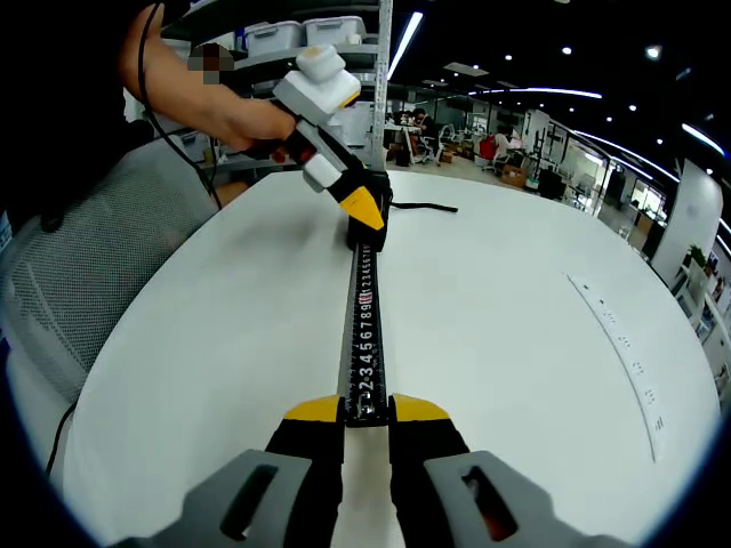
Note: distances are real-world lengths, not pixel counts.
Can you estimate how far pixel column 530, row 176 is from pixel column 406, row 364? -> They're about 507.1cm apart.
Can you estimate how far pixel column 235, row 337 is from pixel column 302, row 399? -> They're about 7.8cm apart.
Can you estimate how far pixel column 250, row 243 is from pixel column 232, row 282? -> They're about 7.8cm apart.
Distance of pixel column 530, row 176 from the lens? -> I'd say 360.2cm.
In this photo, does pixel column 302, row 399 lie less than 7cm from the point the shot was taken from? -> No.
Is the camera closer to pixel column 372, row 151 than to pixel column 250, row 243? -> No.
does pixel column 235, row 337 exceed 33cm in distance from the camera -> No.
